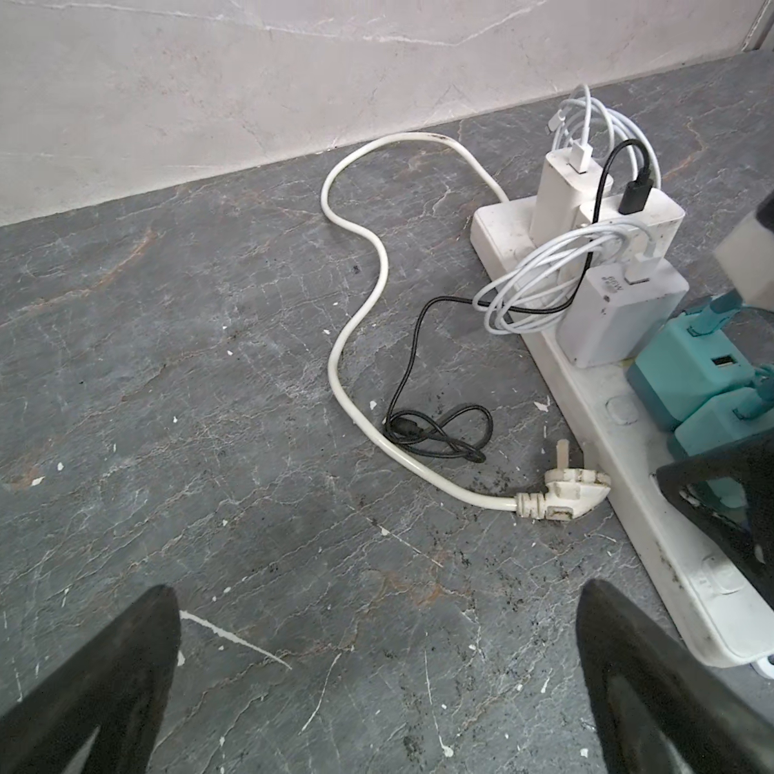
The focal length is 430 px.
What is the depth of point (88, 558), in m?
0.247
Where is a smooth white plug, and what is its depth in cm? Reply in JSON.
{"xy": [579, 487], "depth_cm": 23.9}
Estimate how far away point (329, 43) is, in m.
0.420
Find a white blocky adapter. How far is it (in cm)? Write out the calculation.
Location: (631, 294)
Edges: (590, 268), (681, 300)
Size in the image = √((681 - 590)² + (300 - 268)²) = 96 px
Actual size ≈ 5.0 cm
Depth = focal length · actual size / size in the image = 430 · 5.0 / 96 = 22.4 cm
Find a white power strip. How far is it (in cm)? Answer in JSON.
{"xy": [729, 624], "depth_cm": 19.5}
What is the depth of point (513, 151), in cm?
44.9
